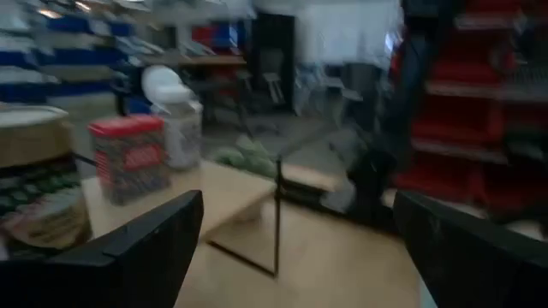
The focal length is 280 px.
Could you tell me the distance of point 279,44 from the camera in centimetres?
419.2

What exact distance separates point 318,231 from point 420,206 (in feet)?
1.389

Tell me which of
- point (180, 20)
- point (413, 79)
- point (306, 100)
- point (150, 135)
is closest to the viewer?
point (150, 135)

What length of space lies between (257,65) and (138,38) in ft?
5.509

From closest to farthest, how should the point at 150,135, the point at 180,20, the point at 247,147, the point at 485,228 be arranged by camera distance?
the point at 485,228 < the point at 150,135 < the point at 247,147 < the point at 180,20

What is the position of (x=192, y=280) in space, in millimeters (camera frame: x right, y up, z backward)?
(-116, -171, -383)

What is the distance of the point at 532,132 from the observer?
0.273m

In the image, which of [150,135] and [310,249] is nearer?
[150,135]

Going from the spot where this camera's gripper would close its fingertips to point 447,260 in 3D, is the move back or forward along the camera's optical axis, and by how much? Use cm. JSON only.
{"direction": "back", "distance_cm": 3.0}

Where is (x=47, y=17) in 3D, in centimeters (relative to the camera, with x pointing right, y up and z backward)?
(-272.8, 166.5, -327.9)

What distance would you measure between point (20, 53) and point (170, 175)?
14.027 feet

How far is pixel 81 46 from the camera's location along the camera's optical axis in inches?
138.57

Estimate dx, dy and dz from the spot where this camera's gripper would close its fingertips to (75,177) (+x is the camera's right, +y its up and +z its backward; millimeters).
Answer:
(-145, 5, -75)

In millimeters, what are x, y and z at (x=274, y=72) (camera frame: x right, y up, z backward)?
(-24, 1308, -4287)

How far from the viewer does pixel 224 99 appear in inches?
169.30

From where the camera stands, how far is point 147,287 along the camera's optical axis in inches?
2.74

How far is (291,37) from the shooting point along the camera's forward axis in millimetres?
4195

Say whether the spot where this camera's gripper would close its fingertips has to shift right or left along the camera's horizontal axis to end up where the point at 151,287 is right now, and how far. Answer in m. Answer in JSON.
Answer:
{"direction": "left", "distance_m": 0.042}

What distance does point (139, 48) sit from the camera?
146.80 inches

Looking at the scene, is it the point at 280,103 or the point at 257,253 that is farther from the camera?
the point at 280,103

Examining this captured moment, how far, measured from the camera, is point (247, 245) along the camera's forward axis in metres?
0.457

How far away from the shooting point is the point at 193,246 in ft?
0.318

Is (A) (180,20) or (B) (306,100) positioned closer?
(A) (180,20)

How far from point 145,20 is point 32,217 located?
4.451 meters

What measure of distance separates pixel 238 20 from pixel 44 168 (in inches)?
173.24

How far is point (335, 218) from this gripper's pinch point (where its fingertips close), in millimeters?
448

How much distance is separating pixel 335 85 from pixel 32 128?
14.764 feet
